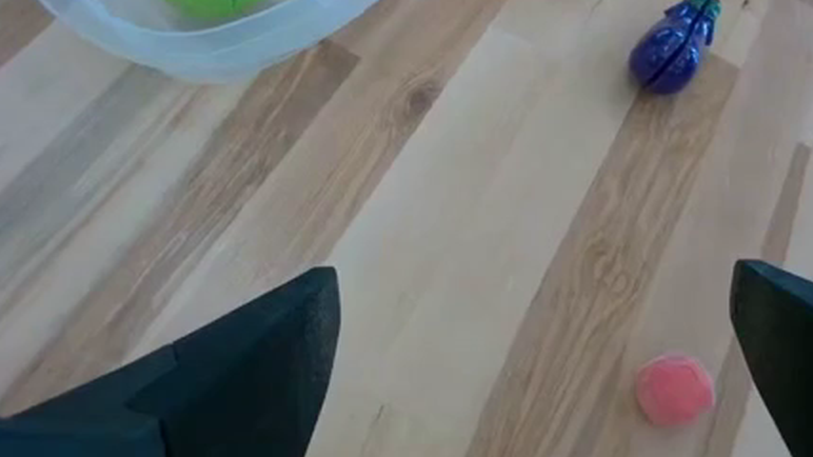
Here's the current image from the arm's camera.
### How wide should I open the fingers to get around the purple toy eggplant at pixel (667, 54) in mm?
29 mm.

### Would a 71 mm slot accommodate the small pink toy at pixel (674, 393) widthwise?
Yes.

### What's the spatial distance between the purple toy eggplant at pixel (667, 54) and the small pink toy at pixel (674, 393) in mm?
162 mm.

